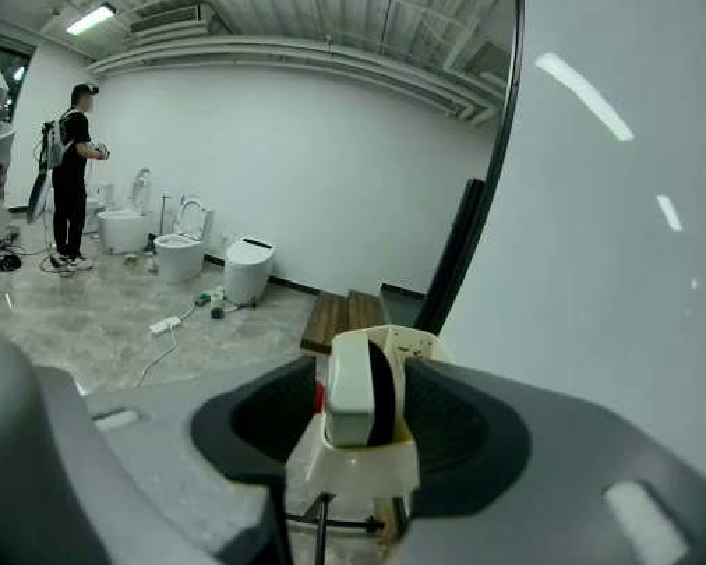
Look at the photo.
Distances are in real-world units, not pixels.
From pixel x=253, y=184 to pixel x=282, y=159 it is 0.44 m.
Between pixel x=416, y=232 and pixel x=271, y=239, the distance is 1.68 m.
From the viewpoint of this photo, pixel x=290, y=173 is 2.06 m away.
